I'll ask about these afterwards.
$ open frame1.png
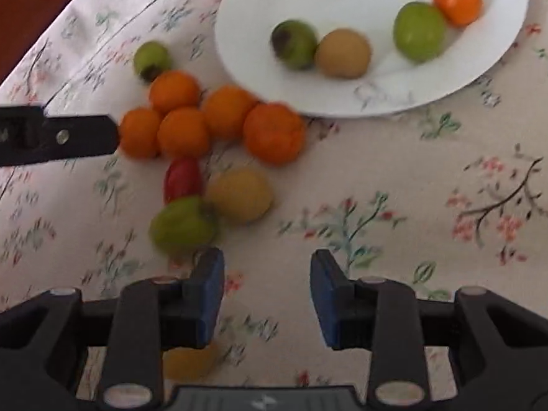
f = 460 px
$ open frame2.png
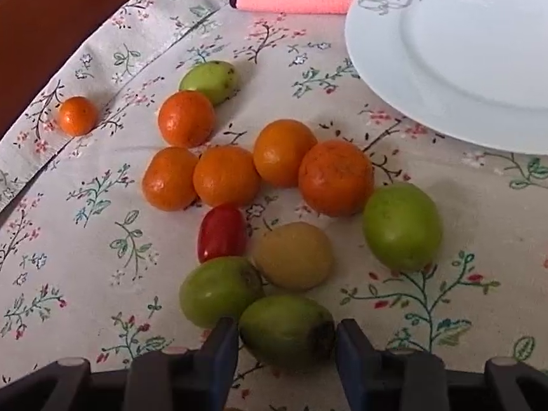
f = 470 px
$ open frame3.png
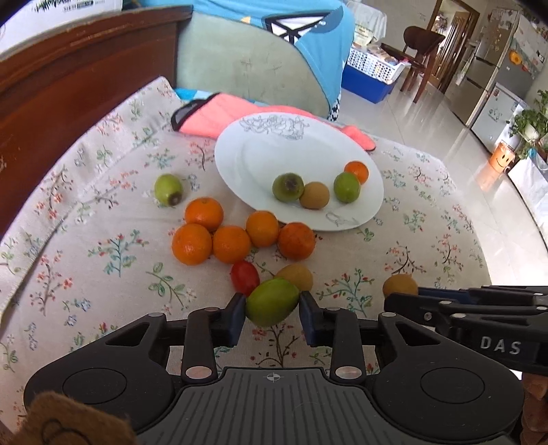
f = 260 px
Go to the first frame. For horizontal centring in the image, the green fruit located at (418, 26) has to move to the left.
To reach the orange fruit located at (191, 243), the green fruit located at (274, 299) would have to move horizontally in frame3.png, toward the left.
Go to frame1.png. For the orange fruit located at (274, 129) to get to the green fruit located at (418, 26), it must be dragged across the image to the right.
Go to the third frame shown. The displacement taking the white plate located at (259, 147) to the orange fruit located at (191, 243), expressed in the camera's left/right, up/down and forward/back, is 4 cm to the left, 11 cm down and 11 cm back.
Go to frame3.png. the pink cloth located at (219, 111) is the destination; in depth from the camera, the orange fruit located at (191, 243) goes farther
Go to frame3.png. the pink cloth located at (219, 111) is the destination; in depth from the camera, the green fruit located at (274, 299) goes farther
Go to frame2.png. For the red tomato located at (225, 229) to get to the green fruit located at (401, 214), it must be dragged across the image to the right.
